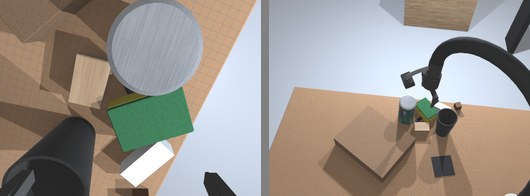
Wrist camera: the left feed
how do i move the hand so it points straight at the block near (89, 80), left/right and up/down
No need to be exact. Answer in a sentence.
I'd say 46 mm to the left and 16 mm up.
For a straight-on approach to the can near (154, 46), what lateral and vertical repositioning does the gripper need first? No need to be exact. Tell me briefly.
21 mm to the right and 64 mm up, roughly.
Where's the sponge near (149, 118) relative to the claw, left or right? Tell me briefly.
My answer: right.
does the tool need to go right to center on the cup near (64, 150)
No
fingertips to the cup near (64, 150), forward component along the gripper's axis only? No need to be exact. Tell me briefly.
Estimated 73 mm.
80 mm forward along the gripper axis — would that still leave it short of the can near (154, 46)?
No
